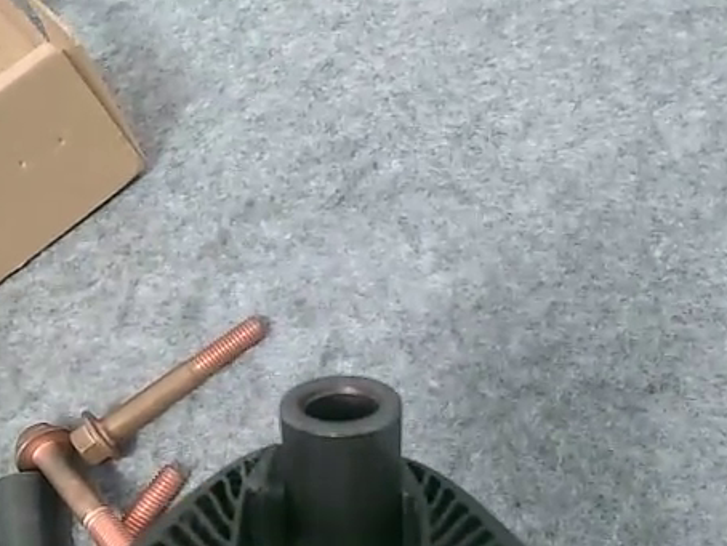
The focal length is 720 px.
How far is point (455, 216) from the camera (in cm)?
27.4
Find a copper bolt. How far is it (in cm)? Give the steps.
Pixel: (98, 441)
Endpoints: (75, 449), (256, 345)
Apparent span = sqrt((256 - 75)^2 + (449 - 345)^2) = 209 px
Actual span: about 7.0 cm
Distance = focal length * actual span / apparent span = 720 * 7.0 / 209 = 24.1 cm
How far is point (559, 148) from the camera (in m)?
0.279
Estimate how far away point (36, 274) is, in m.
0.298
